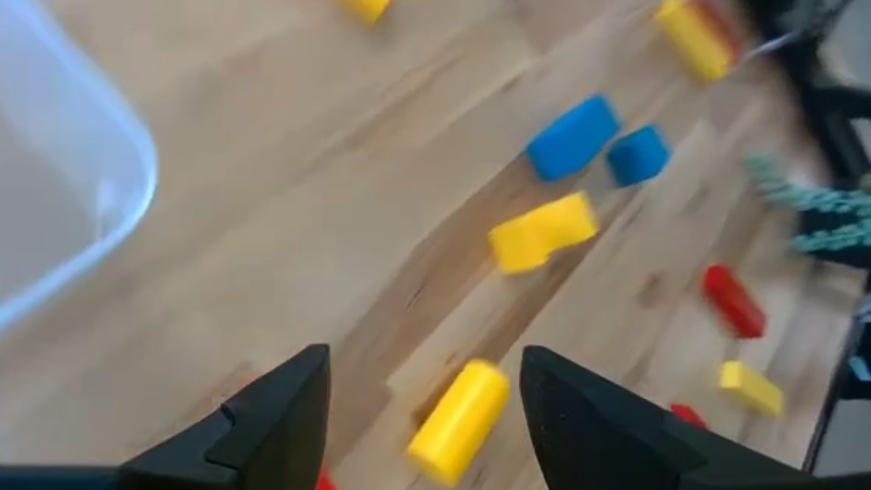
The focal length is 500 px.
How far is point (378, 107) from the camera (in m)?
0.289
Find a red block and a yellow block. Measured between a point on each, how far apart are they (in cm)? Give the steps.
Red block: at (746, 318), depth ≈ 43.7 cm
Yellow block: at (442, 448), depth ≈ 24.9 cm
Offset in the image plane ≈ 29.2 cm
Depth offset = 43.7 - 24.9 = 18.8 cm
Straight-line distance = sqrt(offset in the image plane^2 + depth offset^2) = sqrt(29.2^2 + 18.8^2) = 34.7 cm
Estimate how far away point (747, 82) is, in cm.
53.1
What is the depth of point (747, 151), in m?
0.509
